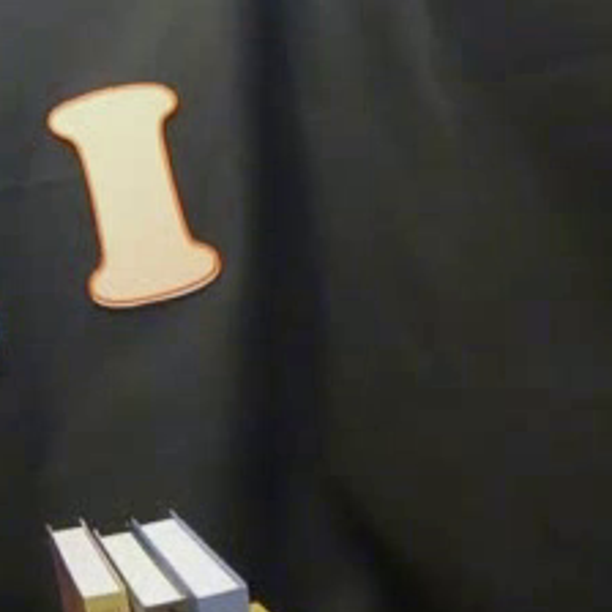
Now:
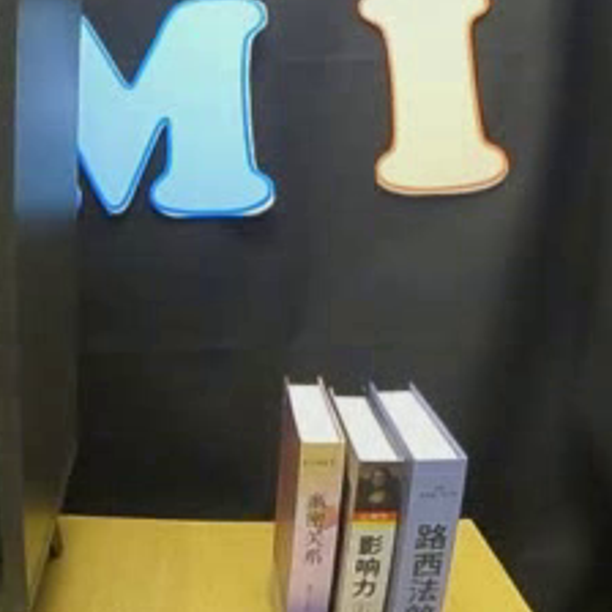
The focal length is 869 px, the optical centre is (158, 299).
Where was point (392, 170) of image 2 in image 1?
[105, 286]
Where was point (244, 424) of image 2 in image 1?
[16, 567]
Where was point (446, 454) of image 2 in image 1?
[226, 585]
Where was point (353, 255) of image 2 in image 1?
[82, 377]
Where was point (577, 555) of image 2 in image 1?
[370, 607]
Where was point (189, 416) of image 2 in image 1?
out of view
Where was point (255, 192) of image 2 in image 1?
out of view
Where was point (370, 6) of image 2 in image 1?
[60, 121]
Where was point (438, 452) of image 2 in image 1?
[217, 583]
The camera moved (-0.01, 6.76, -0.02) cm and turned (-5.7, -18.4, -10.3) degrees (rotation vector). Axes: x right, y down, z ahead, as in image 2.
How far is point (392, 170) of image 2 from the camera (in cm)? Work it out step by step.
In image 1: (105, 286)
Lens distortion: too large to triangulate
Depth ~ 96.9 cm
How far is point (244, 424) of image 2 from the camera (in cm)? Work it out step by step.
In image 1: (16, 567)
Lens distortion: too large to triangulate
Depth ~ 101.3 cm
